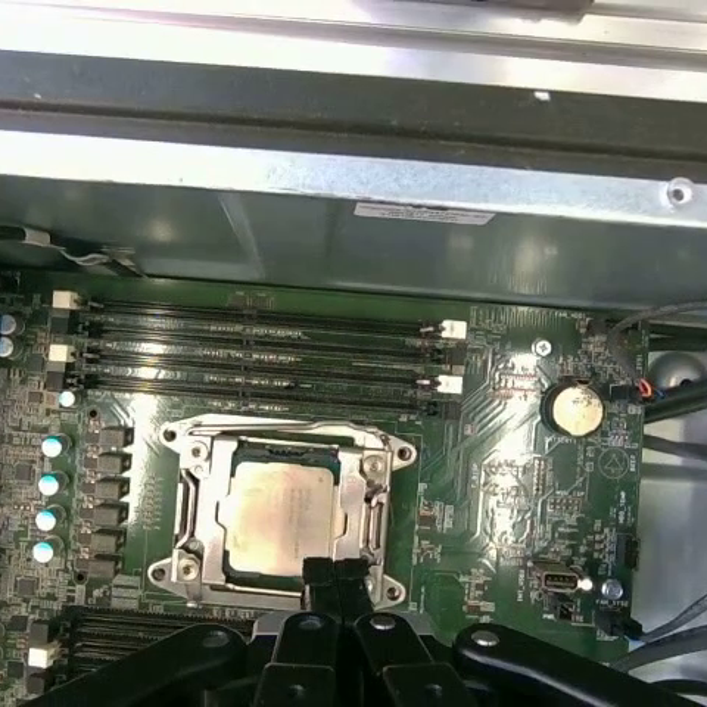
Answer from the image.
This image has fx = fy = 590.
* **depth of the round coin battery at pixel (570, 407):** 229mm
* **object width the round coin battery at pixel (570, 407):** 24mm
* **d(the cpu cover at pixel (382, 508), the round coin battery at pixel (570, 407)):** 84mm
